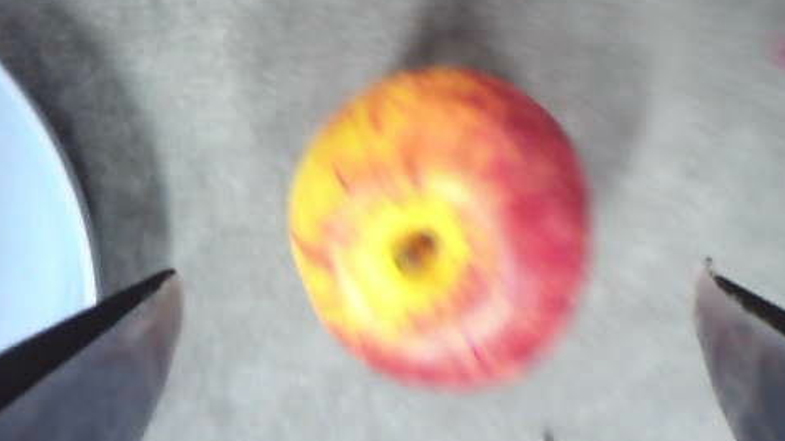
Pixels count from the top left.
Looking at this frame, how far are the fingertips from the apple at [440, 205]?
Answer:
roughly 3 cm
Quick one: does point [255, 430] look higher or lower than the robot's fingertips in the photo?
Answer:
lower
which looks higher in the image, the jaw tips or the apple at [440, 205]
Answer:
the apple at [440, 205]
